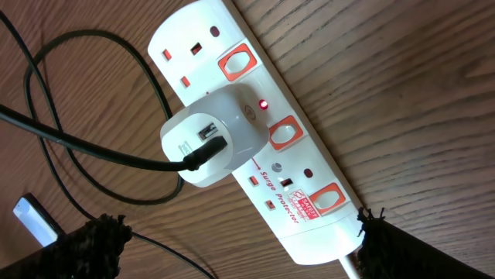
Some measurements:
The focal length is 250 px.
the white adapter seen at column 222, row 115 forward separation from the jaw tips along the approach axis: 58 mm
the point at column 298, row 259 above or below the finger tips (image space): below
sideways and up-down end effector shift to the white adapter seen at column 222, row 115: left: 13 mm, up: 26 mm
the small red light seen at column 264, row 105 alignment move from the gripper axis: right: 12 mm, up: 24 mm
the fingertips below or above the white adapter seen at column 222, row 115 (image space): below
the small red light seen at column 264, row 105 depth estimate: 161 mm
